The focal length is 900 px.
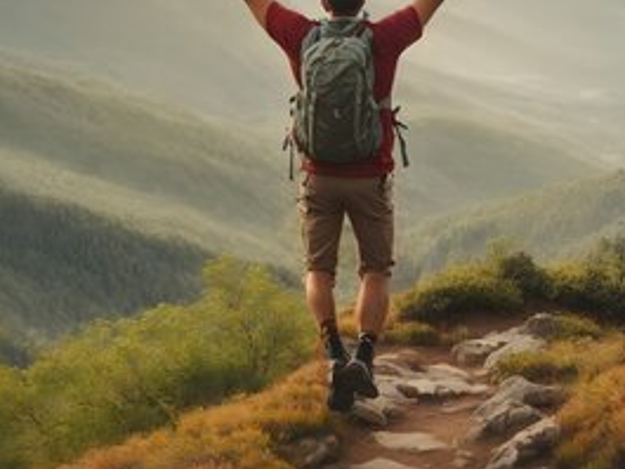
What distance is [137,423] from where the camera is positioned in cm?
3161

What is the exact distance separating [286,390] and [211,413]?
1.25 m

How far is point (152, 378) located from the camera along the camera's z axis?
33.5 metres

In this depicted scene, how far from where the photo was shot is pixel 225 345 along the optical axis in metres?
32.5

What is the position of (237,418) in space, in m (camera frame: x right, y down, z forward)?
(-1.03, 2.55, 12.81)

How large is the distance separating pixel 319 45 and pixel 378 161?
1.56m

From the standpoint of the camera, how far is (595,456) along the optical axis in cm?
1068

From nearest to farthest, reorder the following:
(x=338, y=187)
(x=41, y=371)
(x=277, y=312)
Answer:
(x=338, y=187), (x=277, y=312), (x=41, y=371)

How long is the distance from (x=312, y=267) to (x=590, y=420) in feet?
13.8

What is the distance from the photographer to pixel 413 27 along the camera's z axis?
10262 millimetres

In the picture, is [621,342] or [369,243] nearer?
[369,243]

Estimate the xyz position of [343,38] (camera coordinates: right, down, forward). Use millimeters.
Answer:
(352, -2187, 9947)

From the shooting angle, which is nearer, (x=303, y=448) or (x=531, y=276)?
(x=303, y=448)

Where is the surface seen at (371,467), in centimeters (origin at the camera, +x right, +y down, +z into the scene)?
(80, 308, 1206)

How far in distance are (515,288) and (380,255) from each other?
15021 mm

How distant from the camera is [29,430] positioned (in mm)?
52155

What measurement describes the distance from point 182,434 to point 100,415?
2452 centimetres

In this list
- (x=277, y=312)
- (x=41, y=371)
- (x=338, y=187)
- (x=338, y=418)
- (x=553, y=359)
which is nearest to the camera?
(x=338, y=187)

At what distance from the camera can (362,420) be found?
45.4ft

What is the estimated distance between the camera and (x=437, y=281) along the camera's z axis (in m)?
25.8

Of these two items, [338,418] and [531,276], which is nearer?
[338,418]

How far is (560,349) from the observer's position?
58.8 feet

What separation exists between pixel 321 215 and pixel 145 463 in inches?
146
